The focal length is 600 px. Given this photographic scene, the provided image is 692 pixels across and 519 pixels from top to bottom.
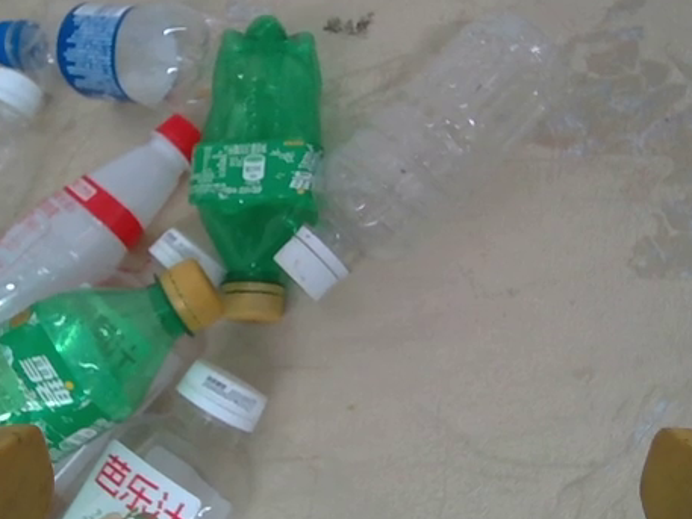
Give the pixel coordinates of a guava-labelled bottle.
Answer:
(141, 518)

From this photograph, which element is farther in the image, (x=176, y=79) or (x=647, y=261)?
(x=176, y=79)

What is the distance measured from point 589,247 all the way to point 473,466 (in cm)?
11.9

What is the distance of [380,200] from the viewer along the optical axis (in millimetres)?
268

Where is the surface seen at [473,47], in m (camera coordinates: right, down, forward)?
(0.059, -0.099, 0.275)

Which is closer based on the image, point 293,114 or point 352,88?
point 293,114

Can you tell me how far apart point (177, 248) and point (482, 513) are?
186mm

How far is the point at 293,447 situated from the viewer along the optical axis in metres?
0.291

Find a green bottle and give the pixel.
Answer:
(255, 162)

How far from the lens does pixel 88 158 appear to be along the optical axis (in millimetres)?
371

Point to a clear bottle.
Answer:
[444, 139]

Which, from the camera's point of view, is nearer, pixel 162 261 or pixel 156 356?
pixel 156 356

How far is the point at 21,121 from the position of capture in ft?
1.165

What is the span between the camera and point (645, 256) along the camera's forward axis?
0.287 meters

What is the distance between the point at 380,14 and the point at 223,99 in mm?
119

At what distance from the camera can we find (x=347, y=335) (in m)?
0.303

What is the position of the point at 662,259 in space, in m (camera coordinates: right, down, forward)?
(0.151, 0.000, 0.285)

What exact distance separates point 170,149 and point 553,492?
25.7 cm

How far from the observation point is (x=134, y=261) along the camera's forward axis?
0.329m

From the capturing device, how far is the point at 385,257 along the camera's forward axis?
0.309 meters
